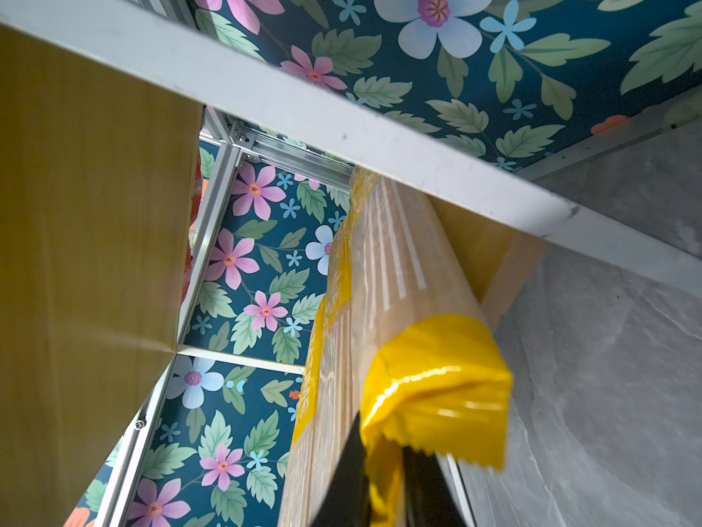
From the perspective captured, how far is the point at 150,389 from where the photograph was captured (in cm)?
30.7

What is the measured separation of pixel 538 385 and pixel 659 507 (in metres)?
0.10

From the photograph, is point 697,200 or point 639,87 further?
point 639,87

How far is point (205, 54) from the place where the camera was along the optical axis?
59mm

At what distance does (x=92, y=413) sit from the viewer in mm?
218

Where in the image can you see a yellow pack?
[404, 273]

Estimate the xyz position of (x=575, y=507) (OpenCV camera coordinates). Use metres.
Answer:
(0.157, 0.160, 0.192)

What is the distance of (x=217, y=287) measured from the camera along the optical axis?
539mm

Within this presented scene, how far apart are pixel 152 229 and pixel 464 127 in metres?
0.31

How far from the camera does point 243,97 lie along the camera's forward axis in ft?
0.21

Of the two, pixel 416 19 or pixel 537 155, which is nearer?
pixel 416 19

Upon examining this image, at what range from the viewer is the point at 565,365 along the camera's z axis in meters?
0.22

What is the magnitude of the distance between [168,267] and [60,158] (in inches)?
5.65

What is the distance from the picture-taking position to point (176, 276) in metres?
0.29

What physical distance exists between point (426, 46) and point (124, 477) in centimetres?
64.9

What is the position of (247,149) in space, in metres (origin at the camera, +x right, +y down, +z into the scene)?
(-0.169, -0.180, 0.514)

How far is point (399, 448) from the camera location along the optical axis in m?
0.07

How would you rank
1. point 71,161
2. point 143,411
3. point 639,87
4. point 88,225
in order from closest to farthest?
point 71,161 < point 88,225 < point 639,87 < point 143,411
